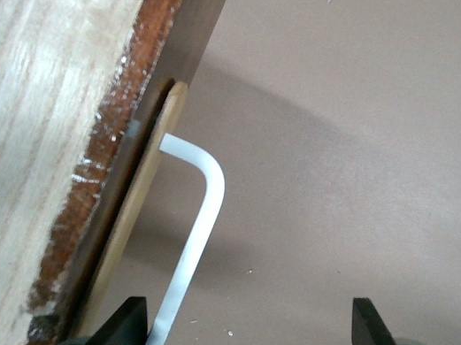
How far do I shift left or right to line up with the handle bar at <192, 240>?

left: 2.1cm

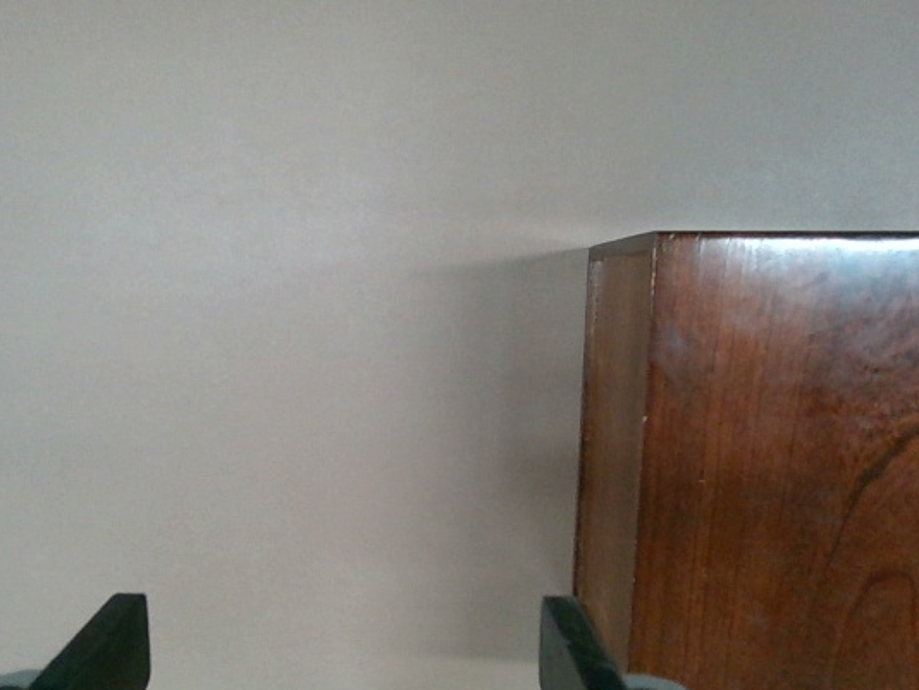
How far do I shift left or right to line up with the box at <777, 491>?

right: 25.0cm

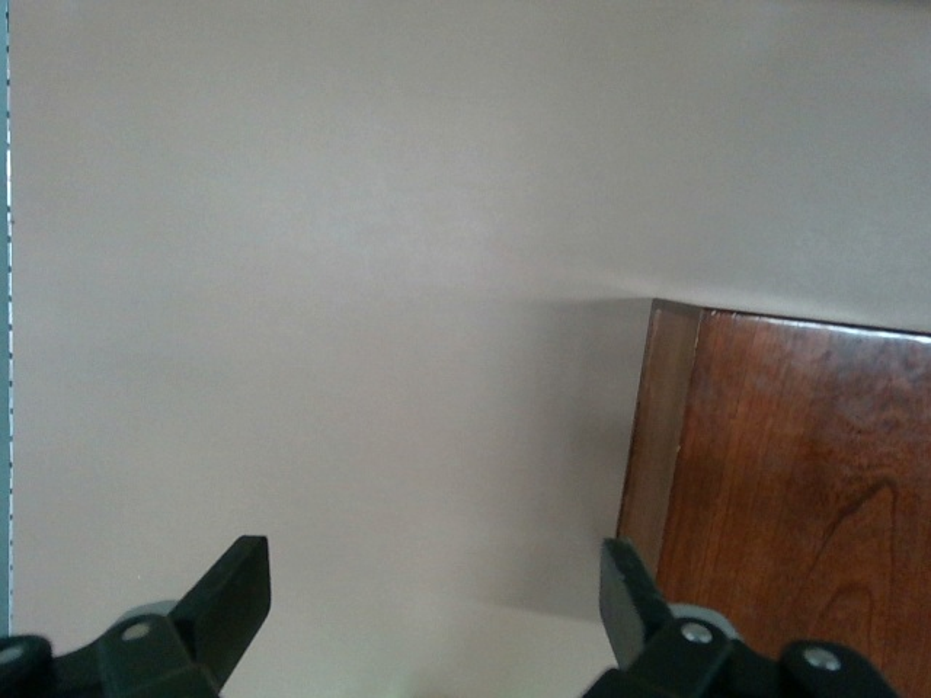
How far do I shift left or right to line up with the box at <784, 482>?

right: 25.8cm

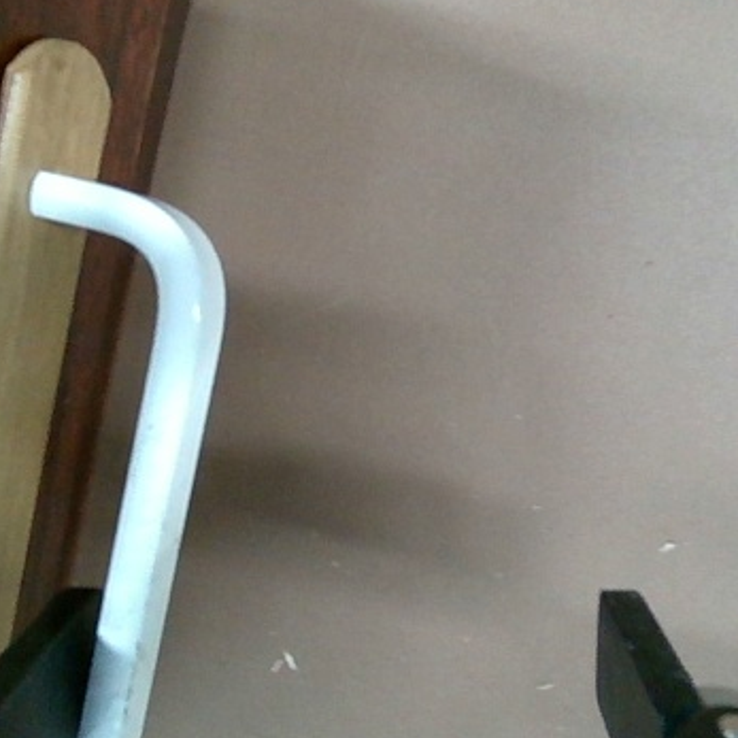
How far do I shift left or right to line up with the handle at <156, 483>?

left: 3.0cm

